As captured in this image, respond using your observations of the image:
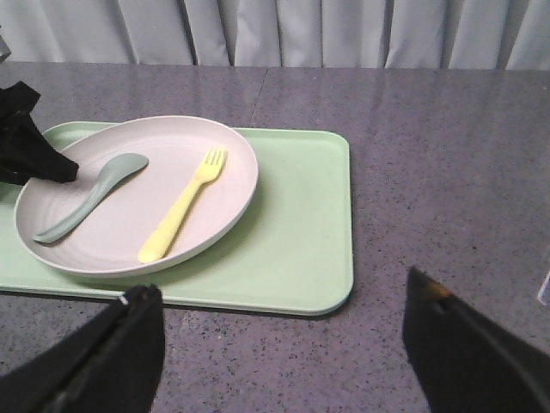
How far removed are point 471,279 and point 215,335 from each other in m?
0.209

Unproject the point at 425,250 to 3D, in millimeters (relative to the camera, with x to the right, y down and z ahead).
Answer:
(134, 47, 372)

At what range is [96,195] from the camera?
424mm

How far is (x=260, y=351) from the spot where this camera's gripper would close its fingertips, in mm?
198

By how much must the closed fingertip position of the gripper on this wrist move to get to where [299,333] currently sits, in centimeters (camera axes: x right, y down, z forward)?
(1.7, 6.8, 19.3)

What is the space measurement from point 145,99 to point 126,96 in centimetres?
3.2

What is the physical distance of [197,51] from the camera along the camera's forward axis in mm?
729

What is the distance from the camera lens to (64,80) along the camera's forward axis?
702mm

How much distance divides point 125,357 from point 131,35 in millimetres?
732

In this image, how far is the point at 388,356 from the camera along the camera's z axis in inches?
11.57

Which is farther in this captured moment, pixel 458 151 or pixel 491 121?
pixel 491 121

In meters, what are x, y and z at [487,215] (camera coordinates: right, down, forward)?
(0.205, 0.018, 0.405)

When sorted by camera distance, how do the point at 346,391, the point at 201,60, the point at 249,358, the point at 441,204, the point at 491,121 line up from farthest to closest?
1. the point at 201,60
2. the point at 491,121
3. the point at 441,204
4. the point at 249,358
5. the point at 346,391

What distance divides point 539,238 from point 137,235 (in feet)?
1.186

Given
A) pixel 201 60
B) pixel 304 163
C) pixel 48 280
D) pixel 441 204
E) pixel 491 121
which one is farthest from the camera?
pixel 201 60

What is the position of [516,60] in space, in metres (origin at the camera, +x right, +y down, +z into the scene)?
(0.384, -0.213, 0.670)

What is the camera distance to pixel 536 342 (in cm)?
29.9

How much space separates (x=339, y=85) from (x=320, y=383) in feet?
1.575

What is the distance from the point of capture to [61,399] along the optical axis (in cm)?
6.7

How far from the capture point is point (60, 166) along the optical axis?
42.9cm

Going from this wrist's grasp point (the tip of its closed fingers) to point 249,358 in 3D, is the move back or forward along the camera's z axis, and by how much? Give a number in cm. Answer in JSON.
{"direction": "forward", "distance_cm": 17.9}

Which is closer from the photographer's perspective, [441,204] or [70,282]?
[70,282]

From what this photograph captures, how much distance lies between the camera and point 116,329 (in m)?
0.089

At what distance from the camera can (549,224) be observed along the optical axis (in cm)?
39.3

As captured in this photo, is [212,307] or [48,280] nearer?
[212,307]

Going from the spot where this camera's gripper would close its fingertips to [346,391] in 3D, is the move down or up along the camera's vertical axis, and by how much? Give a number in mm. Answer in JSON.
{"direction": "down", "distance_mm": 94}

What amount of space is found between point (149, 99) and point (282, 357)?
46.6 centimetres
